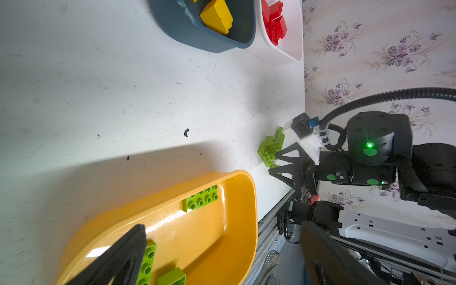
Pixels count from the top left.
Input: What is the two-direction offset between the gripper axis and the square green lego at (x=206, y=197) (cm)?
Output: left 3.0, down 10.4
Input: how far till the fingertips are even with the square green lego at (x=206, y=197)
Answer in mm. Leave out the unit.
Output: 128
